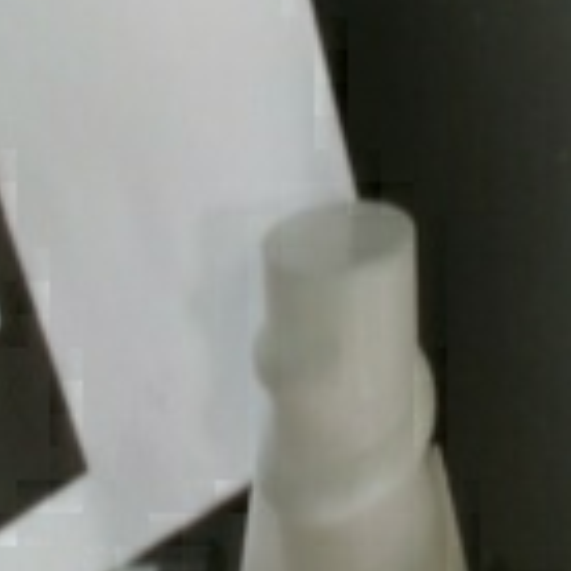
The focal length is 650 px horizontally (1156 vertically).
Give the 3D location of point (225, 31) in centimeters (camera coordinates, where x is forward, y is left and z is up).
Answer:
(9.7, 0.9, 2.1)

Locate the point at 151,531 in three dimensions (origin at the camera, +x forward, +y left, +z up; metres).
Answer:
(0.112, 0.023, -0.023)

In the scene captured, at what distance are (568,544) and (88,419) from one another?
0.081 m

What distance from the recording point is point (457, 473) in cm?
10.8

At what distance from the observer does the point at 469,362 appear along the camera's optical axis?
0.105m

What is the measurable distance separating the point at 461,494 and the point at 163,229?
0.055m

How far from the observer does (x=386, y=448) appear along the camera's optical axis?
0.238ft

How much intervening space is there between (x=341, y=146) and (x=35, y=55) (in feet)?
0.151

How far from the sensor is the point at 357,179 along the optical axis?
10.0 centimetres

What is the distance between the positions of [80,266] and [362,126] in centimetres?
4.5

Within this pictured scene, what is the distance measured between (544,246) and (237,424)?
5.2 cm

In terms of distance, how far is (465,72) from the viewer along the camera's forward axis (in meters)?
0.097

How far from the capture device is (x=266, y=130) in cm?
9.9

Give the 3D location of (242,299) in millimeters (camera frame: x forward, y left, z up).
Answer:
(104, 7, -1)

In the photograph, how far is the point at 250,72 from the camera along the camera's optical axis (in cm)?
9.8

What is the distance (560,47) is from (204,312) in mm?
59

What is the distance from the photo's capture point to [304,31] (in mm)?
96

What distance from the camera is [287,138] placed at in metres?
0.099
